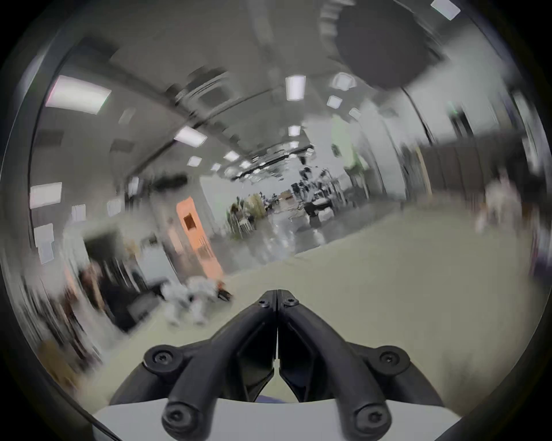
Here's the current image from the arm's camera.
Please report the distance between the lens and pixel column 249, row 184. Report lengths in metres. 6.68
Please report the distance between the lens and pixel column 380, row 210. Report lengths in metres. 2.49
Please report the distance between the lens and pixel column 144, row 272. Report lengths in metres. 1.69
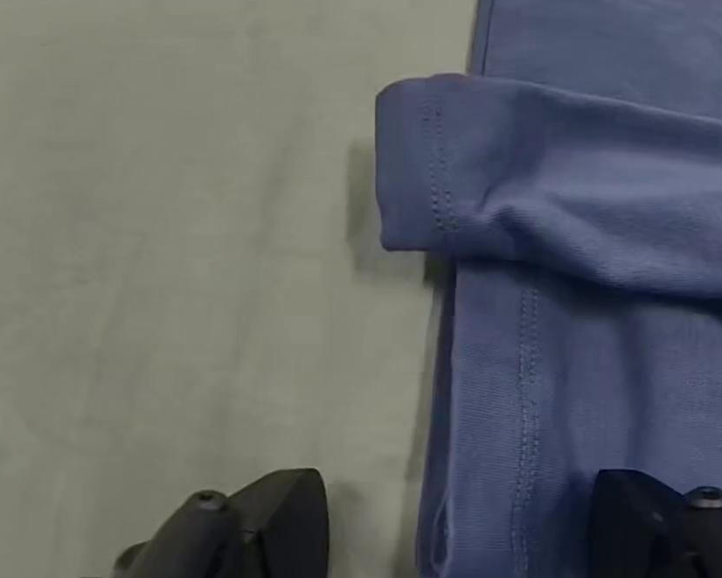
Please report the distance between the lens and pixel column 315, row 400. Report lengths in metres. 0.12
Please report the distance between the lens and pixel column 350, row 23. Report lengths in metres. 0.17
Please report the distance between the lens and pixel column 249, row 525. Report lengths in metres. 0.10
